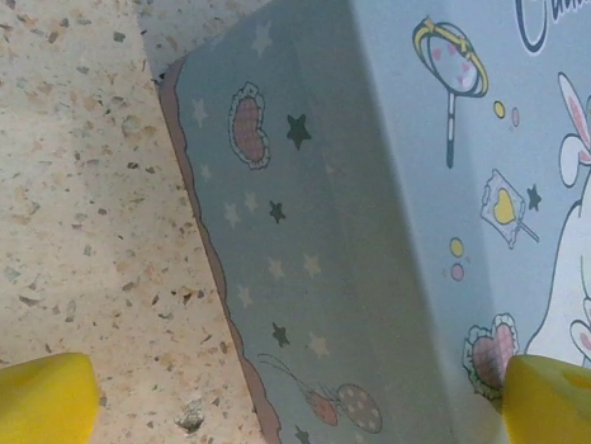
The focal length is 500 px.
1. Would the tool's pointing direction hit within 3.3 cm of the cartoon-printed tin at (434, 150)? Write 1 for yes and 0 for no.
0
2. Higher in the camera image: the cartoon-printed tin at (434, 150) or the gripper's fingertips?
The cartoon-printed tin at (434, 150).
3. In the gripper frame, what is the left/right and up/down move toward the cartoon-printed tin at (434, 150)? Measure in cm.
Right by 2.3 cm, up by 4.3 cm.
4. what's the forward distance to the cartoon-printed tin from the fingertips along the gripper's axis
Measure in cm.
1.0 cm.
